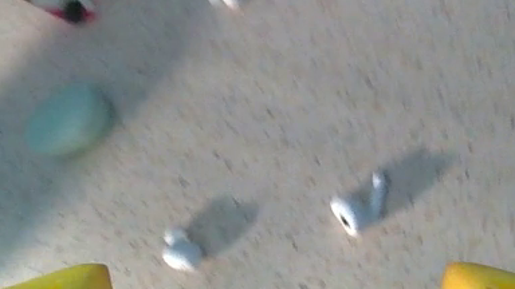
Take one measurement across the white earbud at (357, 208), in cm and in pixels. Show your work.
Real size ≈ 2.8 cm
Endpoints: (340, 220), (387, 191)
Apparent size = √((387 - 340)² + (220 - 191)²) = 55 px
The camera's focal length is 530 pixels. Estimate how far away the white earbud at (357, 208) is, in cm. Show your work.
Distance from the camera = focal length × real size / apparent size = 530 × 2.8 / 55 = 27.0 cm
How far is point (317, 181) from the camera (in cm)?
28.0
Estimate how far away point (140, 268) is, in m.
0.30
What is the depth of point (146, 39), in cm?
37.4
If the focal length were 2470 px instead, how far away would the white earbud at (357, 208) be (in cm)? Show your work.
Distance from the camera = focal length × real size / apparent size = 2470 × 2.8 / 55 = 125.7 cm
